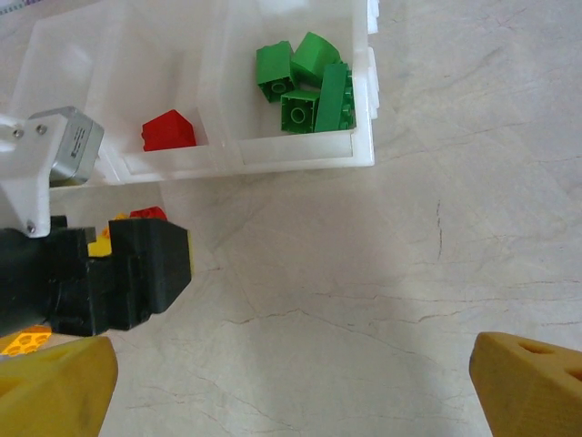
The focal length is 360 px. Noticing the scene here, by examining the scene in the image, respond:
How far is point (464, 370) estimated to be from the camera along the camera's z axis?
23.5cm

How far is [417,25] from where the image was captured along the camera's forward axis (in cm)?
31.9

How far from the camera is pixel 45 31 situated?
384 mm

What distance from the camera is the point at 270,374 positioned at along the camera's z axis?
278 millimetres

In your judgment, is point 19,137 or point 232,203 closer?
point 19,137

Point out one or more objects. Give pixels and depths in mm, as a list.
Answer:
- tray [309,155]: 279 mm

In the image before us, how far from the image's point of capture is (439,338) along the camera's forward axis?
9.65 inches

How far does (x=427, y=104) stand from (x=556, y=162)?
0.103m

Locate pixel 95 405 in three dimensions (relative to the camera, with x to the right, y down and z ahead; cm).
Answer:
(-4.6, 4.4, 8.4)

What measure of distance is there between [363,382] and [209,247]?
173mm

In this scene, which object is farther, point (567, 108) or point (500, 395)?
point (567, 108)

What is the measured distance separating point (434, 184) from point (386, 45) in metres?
0.143

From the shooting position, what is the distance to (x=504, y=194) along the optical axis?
0.256 m

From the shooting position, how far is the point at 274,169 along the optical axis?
0.296 meters

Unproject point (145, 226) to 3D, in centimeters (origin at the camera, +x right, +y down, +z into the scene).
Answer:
(-8.3, 0.4, 20.9)

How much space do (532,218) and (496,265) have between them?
0.134 ft

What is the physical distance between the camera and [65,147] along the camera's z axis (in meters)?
0.199

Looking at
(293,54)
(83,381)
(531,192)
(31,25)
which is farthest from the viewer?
(31,25)
